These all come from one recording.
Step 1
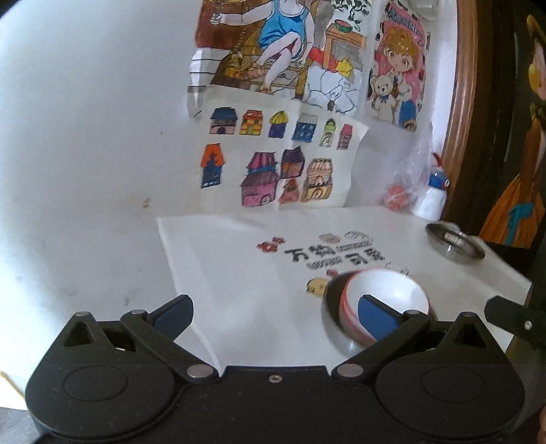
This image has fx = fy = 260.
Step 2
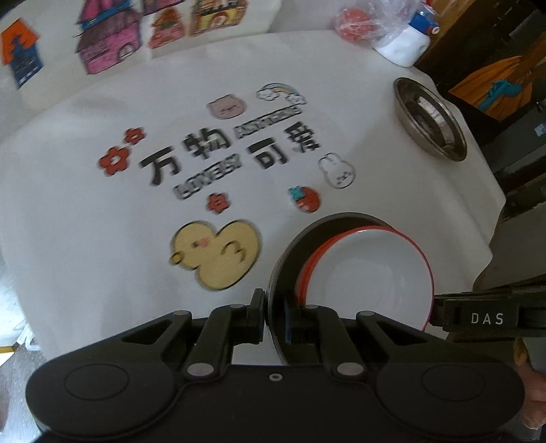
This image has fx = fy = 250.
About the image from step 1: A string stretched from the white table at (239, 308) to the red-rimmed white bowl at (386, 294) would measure 15.9 cm.
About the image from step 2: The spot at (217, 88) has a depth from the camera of 24.5 cm.
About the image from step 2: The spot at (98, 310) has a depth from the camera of 15.4 cm.
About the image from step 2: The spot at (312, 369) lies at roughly 5.9 cm from the camera.
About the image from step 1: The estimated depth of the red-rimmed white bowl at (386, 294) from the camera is 24.1 cm.
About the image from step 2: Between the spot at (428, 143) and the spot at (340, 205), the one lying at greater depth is the spot at (428, 143).
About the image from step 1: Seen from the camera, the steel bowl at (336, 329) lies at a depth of 20.1 cm.
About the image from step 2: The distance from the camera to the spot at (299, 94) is 27.7 cm.
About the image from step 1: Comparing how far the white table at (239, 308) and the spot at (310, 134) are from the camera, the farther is the spot at (310, 134).
